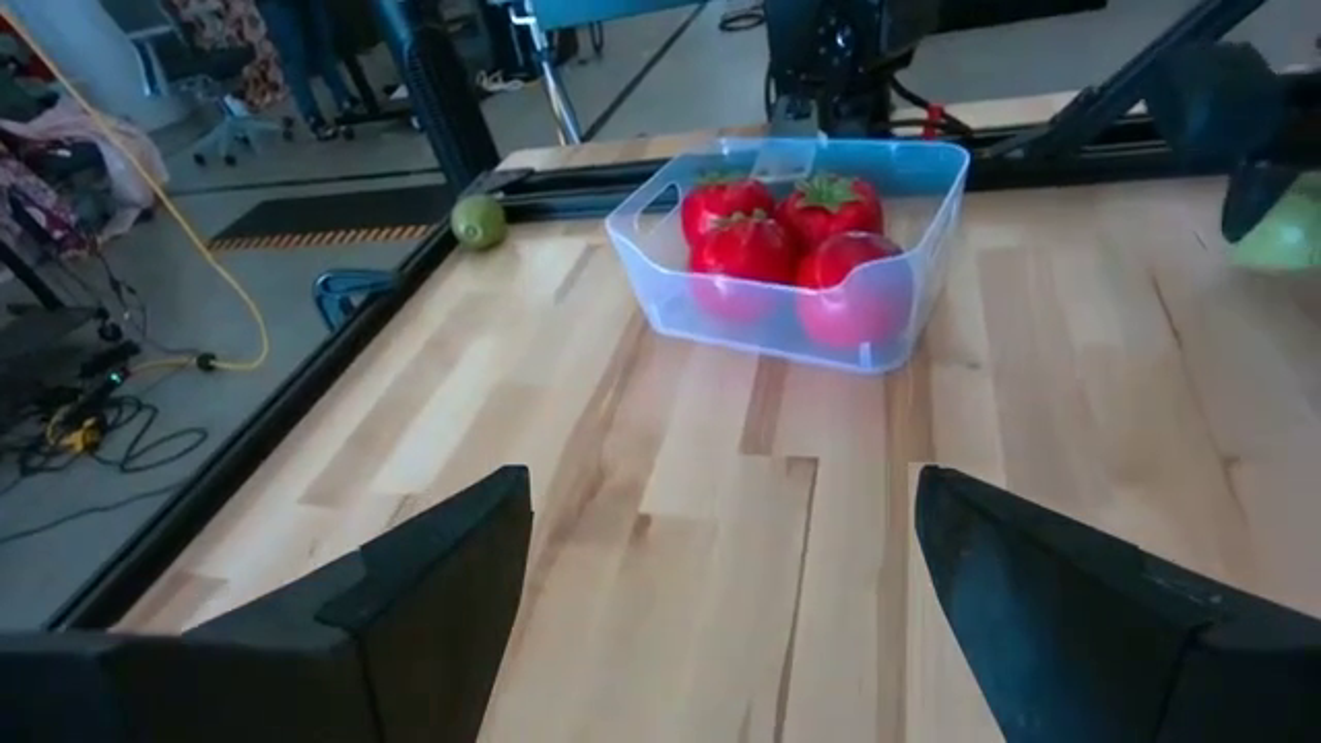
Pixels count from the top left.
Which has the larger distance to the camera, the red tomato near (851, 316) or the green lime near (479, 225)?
the green lime
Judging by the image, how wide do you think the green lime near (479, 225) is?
approximately 1.9 in
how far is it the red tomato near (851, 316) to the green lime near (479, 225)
approximately 14.6 in
